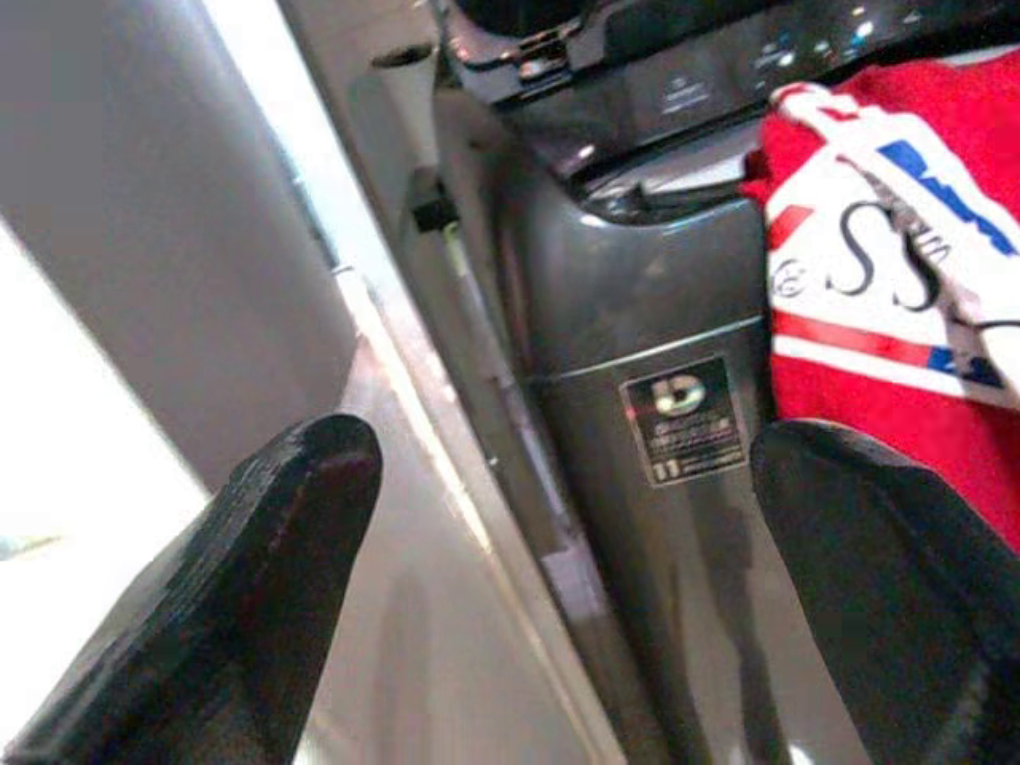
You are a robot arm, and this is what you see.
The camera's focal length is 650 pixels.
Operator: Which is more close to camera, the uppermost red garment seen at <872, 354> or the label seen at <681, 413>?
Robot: uppermost red garment
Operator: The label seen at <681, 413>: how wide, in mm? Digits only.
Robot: 53
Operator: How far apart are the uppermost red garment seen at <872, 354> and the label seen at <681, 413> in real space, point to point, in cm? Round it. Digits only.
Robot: 9
